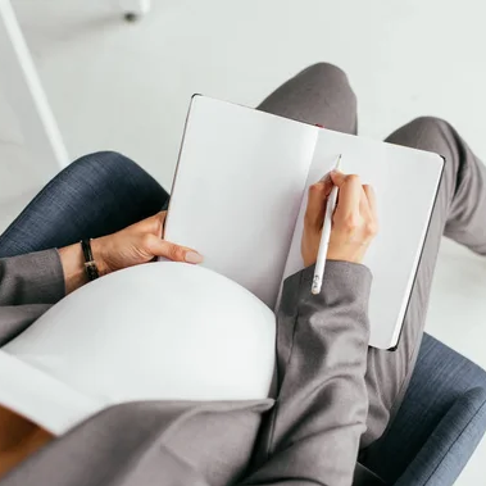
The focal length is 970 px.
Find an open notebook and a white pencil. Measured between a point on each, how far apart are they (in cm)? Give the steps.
Open notebook: at (272, 203), depth ≈ 110.8 cm
White pencil: at (326, 235), depth ≈ 104.0 cm
Gap across the image ≈ 7.4 cm
Depth gap = 110.8 - 104.0 = 6.8 cm
Straight-line distance = √(gap across the image² + depth gap²) = √(7.4² + 6.8²) = 10.0 cm
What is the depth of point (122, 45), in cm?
166.8
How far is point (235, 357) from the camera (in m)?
0.965
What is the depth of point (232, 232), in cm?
111.1
